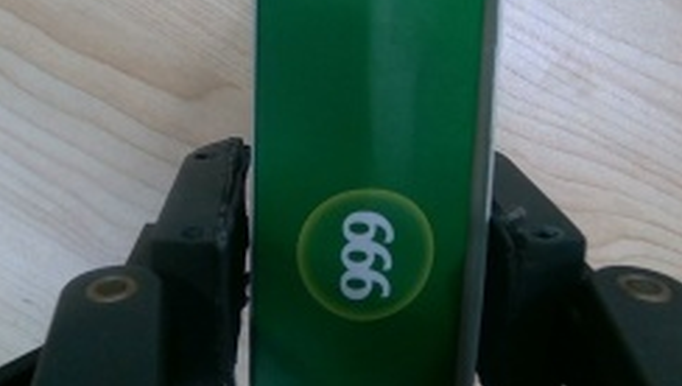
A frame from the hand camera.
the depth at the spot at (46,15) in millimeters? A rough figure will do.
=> 195 millimeters
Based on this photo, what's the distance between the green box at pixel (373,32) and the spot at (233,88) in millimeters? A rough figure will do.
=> 141 millimeters
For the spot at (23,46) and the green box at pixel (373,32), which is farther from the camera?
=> the spot at (23,46)
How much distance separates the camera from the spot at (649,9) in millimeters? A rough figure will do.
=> 209 millimeters
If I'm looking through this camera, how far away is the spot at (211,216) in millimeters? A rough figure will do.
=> 81 millimeters
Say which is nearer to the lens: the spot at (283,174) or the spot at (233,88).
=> the spot at (283,174)
